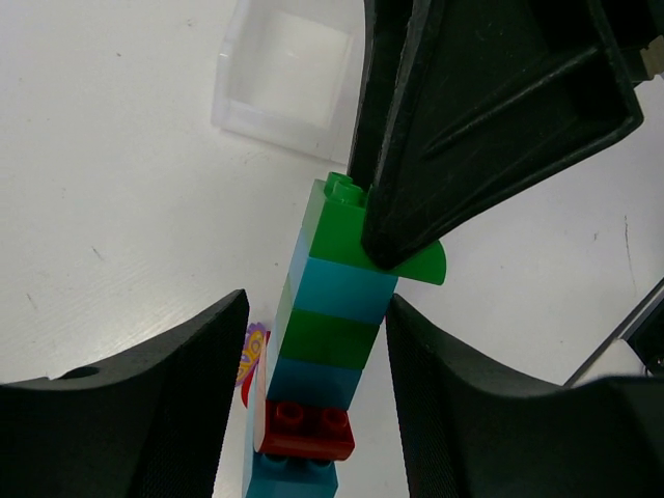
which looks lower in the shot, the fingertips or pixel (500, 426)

Pixel (500, 426) is lower in the shot.

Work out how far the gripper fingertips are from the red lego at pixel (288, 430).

About 45 millimetres straight-line.

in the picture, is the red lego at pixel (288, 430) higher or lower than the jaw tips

In the picture, the red lego at pixel (288, 430) appears lower than the jaw tips.

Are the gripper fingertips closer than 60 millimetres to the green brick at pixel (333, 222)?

Yes.

